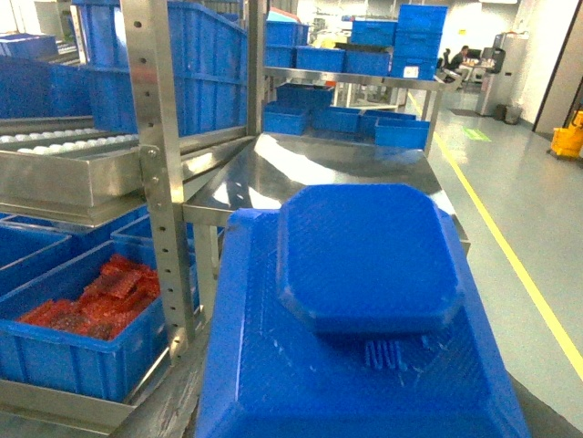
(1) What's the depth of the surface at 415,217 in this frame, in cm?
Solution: 6.6 centimetres.
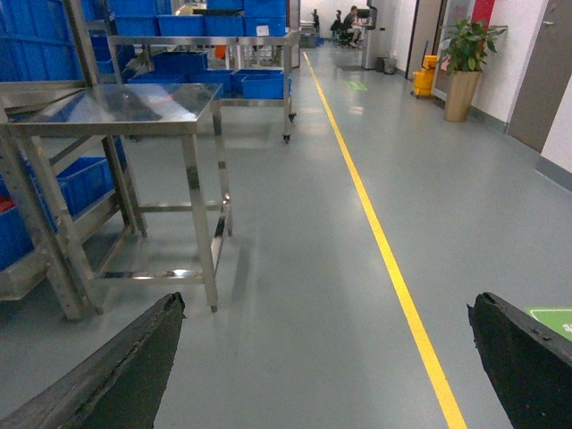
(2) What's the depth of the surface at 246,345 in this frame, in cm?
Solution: 131.7 centimetres.
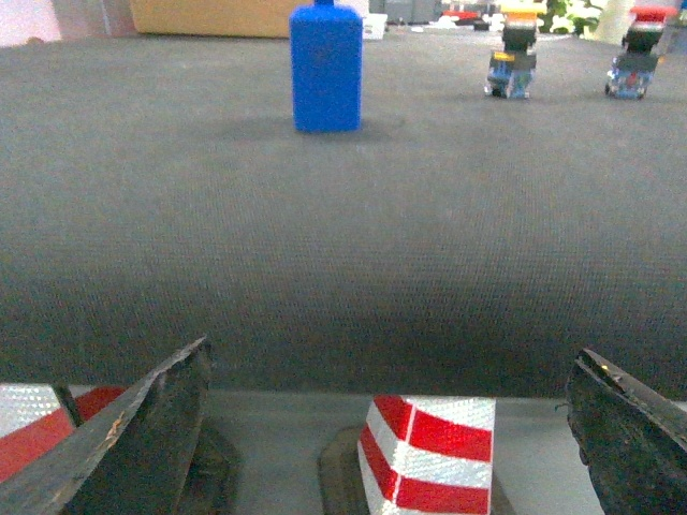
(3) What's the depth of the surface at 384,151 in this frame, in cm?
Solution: 27.3 centimetres.
